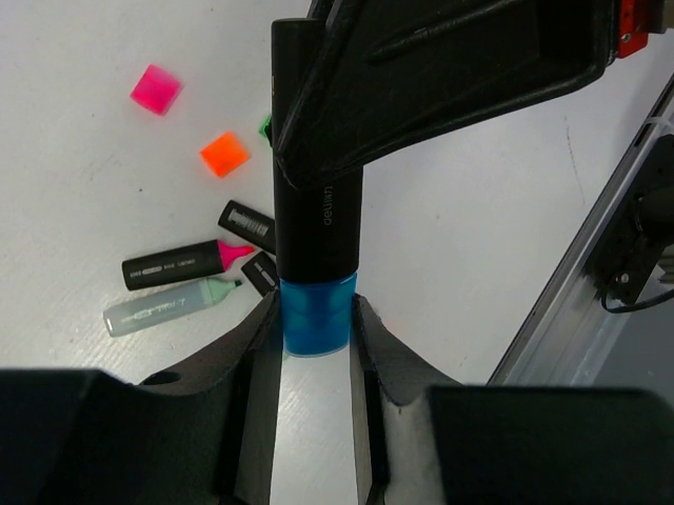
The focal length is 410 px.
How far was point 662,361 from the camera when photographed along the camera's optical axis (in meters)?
0.458

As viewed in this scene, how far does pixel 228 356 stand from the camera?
88mm

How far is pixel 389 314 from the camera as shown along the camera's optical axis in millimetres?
376

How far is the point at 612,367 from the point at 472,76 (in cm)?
45.8

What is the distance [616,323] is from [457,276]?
0.200 metres

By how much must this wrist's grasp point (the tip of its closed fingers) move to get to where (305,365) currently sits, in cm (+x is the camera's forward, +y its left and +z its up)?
(20.5, 1.9, -7.7)

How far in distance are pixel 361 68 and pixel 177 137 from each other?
279 millimetres

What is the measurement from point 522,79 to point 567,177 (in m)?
0.397

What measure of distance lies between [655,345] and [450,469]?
1.815ft

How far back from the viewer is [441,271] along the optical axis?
1.289 feet

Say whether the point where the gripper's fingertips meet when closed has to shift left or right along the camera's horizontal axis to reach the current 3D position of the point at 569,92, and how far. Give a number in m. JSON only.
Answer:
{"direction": "right", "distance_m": 0.063}

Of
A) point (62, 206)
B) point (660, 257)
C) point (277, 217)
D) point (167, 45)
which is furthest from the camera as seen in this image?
point (660, 257)

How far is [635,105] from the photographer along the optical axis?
1.548ft

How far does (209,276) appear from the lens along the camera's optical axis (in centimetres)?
33.6

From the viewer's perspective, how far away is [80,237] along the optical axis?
1.030 ft

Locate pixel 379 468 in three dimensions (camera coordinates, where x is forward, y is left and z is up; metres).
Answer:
(0.065, -0.007, -0.034)

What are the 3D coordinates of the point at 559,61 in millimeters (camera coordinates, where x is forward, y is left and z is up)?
(98, -54, 46)

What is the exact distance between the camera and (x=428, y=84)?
0.335 ft

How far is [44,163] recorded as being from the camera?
0.310 meters

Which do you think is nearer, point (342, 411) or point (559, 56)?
point (559, 56)

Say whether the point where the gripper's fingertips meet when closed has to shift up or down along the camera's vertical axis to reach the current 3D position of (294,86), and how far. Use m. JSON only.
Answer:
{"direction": "up", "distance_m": 0.061}

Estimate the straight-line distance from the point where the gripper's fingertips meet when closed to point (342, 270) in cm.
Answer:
2.1

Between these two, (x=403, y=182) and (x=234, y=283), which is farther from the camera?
(x=403, y=182)

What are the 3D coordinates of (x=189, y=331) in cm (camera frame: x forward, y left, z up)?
(33.1, 11.8, -6.2)

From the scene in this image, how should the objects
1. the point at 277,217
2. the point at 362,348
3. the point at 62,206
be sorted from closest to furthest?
the point at 362,348 < the point at 277,217 < the point at 62,206

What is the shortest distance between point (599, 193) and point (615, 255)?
7.1cm

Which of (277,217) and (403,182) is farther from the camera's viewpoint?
(403,182)
